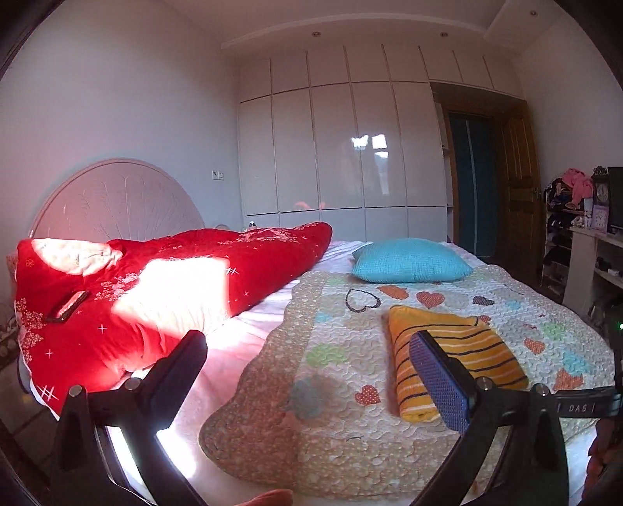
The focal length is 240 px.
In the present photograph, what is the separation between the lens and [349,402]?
32.3 cm

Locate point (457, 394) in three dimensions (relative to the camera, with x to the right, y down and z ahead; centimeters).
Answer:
(5.0, 4.5, 6.0)

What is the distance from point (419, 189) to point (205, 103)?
7.139 feet

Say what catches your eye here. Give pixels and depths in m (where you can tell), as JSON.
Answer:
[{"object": "blue pillow", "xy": [409, 260], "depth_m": 0.747}, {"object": "wooden door", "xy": [520, 187]}, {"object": "red duvet", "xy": [156, 288], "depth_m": 0.484}]

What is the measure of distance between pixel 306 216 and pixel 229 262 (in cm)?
179.6

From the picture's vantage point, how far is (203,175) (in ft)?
5.981

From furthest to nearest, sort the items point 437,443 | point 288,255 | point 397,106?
point 397,106, point 288,255, point 437,443

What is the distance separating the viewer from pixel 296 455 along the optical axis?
22.6cm

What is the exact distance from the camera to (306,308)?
668 millimetres

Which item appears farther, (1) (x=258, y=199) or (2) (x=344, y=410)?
(1) (x=258, y=199)

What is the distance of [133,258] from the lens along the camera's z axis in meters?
0.709

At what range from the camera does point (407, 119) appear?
189.7 cm

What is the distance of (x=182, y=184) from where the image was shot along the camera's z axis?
156.7cm

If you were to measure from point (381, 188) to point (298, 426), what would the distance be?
2188 millimetres

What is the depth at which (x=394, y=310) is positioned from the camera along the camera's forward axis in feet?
1.694

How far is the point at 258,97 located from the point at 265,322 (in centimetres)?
252.4

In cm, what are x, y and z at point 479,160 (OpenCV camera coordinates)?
(238.0, -140.1, 250.0)

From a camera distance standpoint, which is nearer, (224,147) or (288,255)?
(288,255)
